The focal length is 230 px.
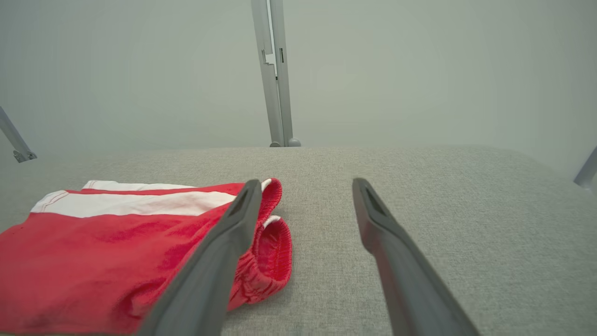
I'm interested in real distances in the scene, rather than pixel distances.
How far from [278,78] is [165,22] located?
31.8 cm

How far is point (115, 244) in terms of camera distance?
0.218 m

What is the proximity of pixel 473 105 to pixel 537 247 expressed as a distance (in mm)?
549

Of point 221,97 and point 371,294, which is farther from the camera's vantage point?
point 221,97

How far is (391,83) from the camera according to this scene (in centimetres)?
61.4

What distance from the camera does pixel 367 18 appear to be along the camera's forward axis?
54.4 cm

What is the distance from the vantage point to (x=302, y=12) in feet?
1.809

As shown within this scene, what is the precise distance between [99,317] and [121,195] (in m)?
0.168

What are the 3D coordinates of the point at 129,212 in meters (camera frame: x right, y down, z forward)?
(-0.184, 0.049, 0.249)

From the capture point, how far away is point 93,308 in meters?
0.148

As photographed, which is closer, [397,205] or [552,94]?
[397,205]

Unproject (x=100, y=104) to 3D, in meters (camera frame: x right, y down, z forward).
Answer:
(-0.627, -0.201, 0.712)

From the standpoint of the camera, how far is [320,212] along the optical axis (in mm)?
253

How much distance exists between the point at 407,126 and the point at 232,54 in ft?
1.736

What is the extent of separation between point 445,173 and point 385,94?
38.3 cm

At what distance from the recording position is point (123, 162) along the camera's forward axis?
0.396 metres

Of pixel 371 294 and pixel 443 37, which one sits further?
pixel 443 37

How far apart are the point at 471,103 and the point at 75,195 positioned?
0.853 m

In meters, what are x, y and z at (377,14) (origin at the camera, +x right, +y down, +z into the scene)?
(0.187, -0.364, 0.537)

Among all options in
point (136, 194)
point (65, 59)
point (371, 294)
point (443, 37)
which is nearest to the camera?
point (371, 294)

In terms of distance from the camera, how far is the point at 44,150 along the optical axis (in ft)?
2.733

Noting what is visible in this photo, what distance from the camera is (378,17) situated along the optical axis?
53.9cm

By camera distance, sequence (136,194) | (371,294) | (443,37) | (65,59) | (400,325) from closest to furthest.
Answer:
(400,325)
(371,294)
(136,194)
(443,37)
(65,59)
